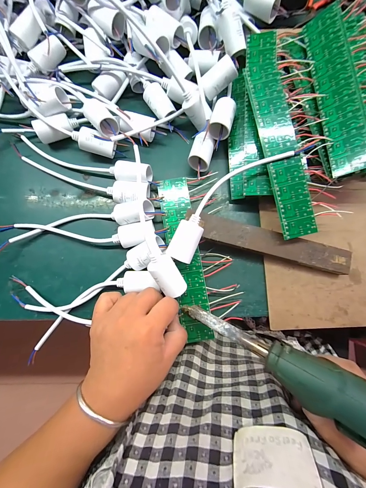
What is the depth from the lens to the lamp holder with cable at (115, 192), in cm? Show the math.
Opposite edges: (21, 159), (150, 195)
Physical size across the view ≈ 17.6 cm
Apparent size = √((150 − 21)² + (195 − 159)²) = 134 px
Focal length ≈ 210 px
Distance = focal length × physical size / apparent size = 210 × 17.6 / 134 = 27.6 cm
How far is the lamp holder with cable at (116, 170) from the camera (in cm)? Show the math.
Opposite edges: (25, 143), (152, 173)
Physical size across the view ≈ 17.1 cm
Apparent size = √((152 − 25)² + (173 − 143)²) = 130 px
Distance = focal length × physical size / apparent size = 210 × 17.1 / 130 = 27.6 cm
